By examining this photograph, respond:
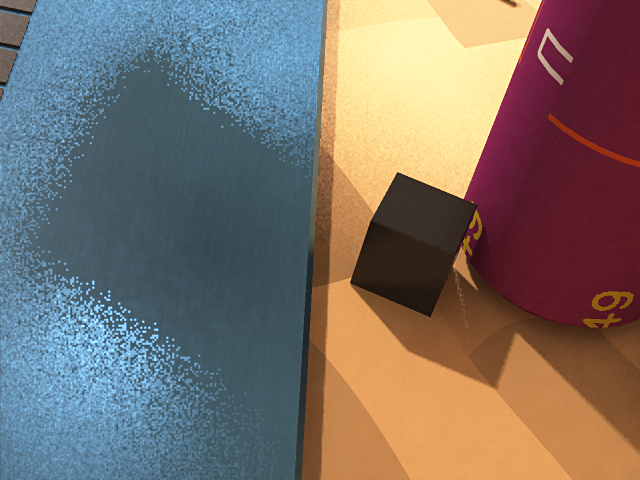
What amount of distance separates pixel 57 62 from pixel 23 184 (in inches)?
2.26

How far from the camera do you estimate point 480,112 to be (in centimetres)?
44.2

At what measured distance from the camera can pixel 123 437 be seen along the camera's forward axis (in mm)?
294

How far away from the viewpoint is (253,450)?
0.982ft

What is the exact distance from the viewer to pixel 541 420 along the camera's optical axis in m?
0.34

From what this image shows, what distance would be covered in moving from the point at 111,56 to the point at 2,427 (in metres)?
0.15

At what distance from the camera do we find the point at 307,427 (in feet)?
1.06

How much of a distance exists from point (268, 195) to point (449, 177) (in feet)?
0.24

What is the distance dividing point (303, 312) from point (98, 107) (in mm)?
94

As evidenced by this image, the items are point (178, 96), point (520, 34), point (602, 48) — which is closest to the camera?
point (602, 48)

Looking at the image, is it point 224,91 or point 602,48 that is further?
point 224,91

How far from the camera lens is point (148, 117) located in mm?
381

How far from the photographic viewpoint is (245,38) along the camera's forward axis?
422 millimetres

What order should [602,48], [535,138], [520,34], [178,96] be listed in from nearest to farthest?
[602,48] → [535,138] → [178,96] → [520,34]

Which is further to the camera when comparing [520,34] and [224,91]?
[520,34]

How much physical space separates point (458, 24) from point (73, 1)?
146mm

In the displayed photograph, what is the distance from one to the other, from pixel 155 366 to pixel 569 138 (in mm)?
119

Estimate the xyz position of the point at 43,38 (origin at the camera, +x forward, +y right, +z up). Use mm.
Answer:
(397, -84, 62)

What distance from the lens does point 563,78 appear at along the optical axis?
0.33 metres

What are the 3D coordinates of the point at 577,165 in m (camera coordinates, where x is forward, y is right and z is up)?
(0.333, 0.066, 0.019)

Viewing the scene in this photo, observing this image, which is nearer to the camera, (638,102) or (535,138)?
(638,102)

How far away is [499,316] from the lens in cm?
36.9

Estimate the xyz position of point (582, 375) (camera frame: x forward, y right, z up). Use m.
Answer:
(0.359, 0.073, -0.037)
